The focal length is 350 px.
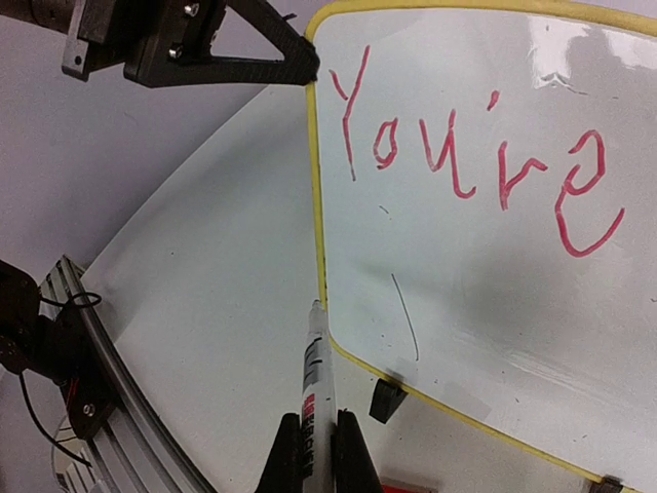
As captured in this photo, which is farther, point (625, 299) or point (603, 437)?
point (603, 437)

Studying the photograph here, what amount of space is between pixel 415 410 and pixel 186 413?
19.4 cm

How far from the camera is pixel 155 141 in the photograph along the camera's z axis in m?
0.499

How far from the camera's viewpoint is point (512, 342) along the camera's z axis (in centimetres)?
14.0

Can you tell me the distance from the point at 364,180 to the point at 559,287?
0.317ft

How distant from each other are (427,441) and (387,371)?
5.7cm

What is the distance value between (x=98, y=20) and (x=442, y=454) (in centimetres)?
29.3

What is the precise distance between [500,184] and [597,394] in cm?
10.8

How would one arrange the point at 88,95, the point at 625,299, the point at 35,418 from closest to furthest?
the point at 625,299, the point at 35,418, the point at 88,95

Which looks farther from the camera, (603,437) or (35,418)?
(35,418)

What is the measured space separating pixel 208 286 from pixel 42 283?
12.88 inches

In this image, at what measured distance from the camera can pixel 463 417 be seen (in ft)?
0.605

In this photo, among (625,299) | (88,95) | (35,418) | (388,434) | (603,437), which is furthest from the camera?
(88,95)

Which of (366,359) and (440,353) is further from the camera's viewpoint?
(366,359)

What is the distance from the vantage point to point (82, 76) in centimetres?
11.3

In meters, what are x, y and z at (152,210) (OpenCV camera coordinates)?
(-0.248, -0.055, 0.477)

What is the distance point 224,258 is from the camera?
365 millimetres

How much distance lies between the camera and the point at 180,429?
0.869ft

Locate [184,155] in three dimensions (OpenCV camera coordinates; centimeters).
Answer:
(-22.9, -15.3, 54.7)

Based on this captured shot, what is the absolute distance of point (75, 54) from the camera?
0.348ft

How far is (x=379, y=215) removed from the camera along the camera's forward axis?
163 mm

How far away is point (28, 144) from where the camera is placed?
13.87 inches

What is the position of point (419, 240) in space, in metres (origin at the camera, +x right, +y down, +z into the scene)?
(0.044, -0.003, 0.154)
